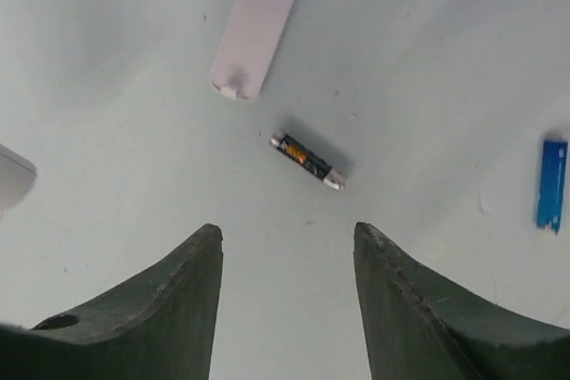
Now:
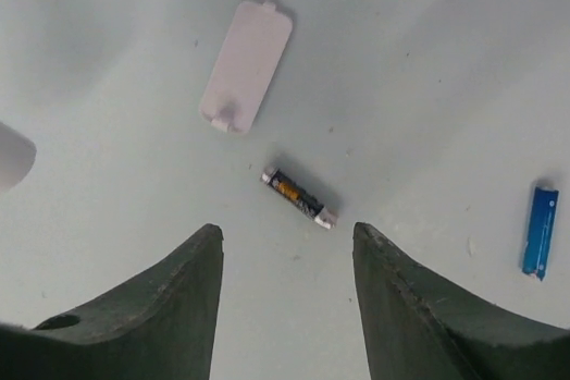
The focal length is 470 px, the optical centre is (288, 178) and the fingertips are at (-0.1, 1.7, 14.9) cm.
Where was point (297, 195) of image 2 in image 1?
[306, 157]
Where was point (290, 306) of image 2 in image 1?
[304, 272]
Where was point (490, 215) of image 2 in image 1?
[499, 170]
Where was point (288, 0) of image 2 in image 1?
out of view
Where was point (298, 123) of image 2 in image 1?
[304, 87]
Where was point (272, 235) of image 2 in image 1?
[283, 200]
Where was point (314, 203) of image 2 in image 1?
[323, 164]
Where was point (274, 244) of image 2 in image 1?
[285, 209]
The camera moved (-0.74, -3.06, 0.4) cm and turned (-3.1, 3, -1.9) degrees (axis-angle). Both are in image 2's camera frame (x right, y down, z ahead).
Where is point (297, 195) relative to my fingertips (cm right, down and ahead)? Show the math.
Match in image 1: (306, 157)
Lens distortion: small
With the camera's turn undone = (306, 157) rotated by (3.1, -3, 1.9) degrees = (283, 132)
Disparity in y = 132 - 195 = -63 px
Pixels from centre = 132 - 178 = -46 px
Depth = (focal length × move down - pixels from centre × move ahead) / disparity = (470 × (-3.06) - (-46) × 0.4) / (-63) = (-1438.2 - (-18.4)) / (-63) = -1419.8 / (-63) = 22.5 cm
Right of the camera = (x - centre x) × depth / focal length = (297 - 288) × 22.5 / 470 = 0.4 cm
Down from the camera = (y - centre y) × depth / focal length = (195 - 178) × 22.5 / 470 = 0.8 cm
From the fingertips = (right, down, depth) - fingertips = (0.4, 0.8, 22.5) - (-0.1, 1.7, 14.9) = (0.5, -0.9, 7.6) cm
Would closing now pinch that exact spot? no
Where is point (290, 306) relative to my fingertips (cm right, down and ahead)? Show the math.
Match in image 1: (304, 272)
Lens distortion: small
With the camera's turn undone = (304, 272) rotated by (3.1, -3, 1.9) degrees = (277, 246)
Disparity in y = 246 - 306 = -60 px
Pixels from centre = 246 - 178 = 68 px
Depth = (focal length × move down - pixels from centre × move ahead) / disparity = (470 × (-3.06) - 68 × 0.4) / (-60) = (-1438.2 - 27.2) / (-60) = -1465.4 / (-60) = 24.4 cm
Right of the camera = (x - centre x) × depth / focal length = (290 - 288) × 24.4 / 470 = 0.1 cm
Down from the camera = (y - centre y) × depth / focal length = (306 - 178) × 24.4 / 470 = 6.6 cm
From the fingertips = (right, down, depth) - fingertips = (0.1, 6.6, 24.4) - (-0.1, 1.7, 14.9) = (0.2, 4.9, 9.5) cm
Would closing now pinch that exact spot? no
